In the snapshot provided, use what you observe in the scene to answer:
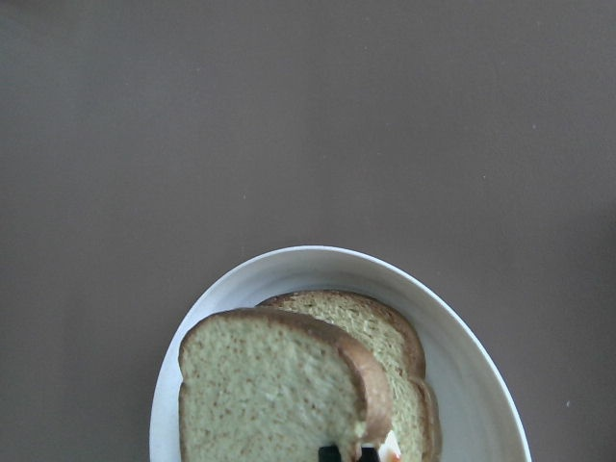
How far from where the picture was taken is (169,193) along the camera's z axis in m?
0.316

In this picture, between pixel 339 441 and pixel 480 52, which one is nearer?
pixel 339 441

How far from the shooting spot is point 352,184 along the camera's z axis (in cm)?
24.8

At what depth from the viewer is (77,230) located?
1.189 feet

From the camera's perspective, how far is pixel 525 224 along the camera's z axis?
204mm

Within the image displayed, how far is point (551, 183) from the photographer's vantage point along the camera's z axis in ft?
0.661

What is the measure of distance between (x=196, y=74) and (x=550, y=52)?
0.225 meters

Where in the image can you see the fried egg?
(390,446)

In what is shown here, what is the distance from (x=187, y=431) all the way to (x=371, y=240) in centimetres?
12.7

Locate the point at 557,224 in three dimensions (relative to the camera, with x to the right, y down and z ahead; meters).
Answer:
(0.111, -0.002, 0.198)

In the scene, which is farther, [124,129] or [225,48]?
[124,129]

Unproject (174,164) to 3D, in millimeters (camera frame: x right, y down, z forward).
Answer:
(-96, -47, 318)

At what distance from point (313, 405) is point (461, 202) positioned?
0.125 meters

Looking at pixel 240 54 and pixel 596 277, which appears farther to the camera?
pixel 240 54

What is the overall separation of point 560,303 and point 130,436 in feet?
0.918

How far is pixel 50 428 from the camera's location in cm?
34.6

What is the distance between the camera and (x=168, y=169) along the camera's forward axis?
320 millimetres

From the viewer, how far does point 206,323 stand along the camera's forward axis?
172 millimetres
